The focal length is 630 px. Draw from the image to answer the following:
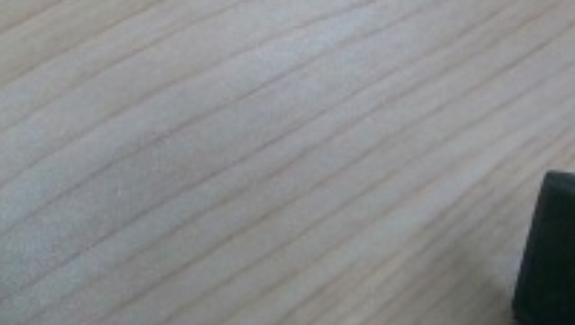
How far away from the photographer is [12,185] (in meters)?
0.10

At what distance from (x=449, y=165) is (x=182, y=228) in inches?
1.87

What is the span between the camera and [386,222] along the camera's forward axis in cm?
10.9

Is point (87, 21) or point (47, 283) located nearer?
point (47, 283)

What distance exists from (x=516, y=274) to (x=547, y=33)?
0.05m

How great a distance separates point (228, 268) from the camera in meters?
0.10

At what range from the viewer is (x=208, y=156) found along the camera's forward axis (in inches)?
4.26

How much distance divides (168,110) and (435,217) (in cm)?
4.9

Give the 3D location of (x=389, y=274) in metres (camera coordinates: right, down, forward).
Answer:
(0.016, 0.018, 0.105)

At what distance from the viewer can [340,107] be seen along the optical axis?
117 millimetres

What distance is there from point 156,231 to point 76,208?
0.047 feet

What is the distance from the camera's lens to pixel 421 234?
4.29 inches

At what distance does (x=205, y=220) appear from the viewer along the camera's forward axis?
0.10 metres

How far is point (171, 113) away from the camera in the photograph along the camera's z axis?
111 millimetres

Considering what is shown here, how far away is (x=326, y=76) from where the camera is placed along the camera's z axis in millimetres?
119

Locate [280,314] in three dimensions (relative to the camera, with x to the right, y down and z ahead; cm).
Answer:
(-0.1, 2.4, 9.9)

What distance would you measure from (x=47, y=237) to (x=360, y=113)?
0.06m

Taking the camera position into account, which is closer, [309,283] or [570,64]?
[309,283]

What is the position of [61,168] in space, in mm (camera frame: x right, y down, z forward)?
(-39, 1, 103)

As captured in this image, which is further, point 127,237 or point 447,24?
point 447,24
